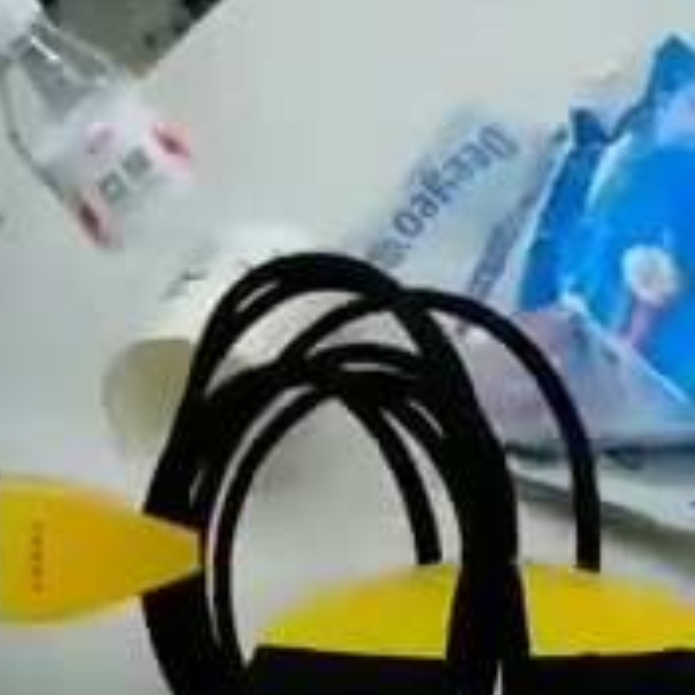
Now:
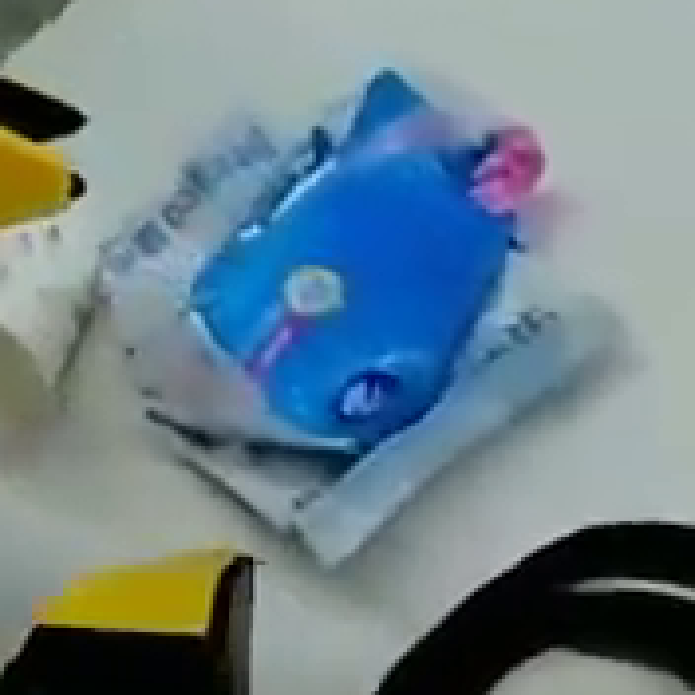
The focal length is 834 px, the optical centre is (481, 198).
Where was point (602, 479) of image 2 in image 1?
out of view
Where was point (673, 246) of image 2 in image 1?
out of view
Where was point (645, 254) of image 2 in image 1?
out of view
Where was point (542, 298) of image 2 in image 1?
out of view
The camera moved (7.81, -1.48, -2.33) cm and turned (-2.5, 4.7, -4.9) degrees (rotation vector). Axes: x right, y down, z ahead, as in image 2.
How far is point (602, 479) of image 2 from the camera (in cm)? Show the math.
Match in image 1: out of view, so can't triangulate
Depth by eye: about 19.8 cm
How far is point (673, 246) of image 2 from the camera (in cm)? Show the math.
Match in image 1: out of view, so can't triangulate
Depth by eye: about 25.0 cm
